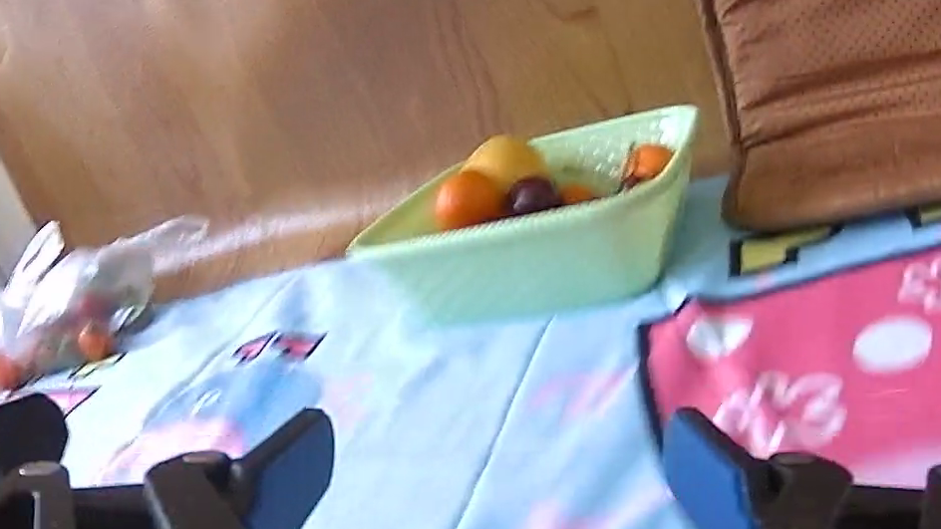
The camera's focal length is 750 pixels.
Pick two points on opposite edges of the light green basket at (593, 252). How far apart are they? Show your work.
Real span ≈ 15.3 cm
Opposite edges: (378, 267), (684, 193)
Apparent span = √((684 - 378)² + (267 - 193)²) = 315 px
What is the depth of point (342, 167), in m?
0.590
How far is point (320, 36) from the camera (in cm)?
52.9
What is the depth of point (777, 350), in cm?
25.7
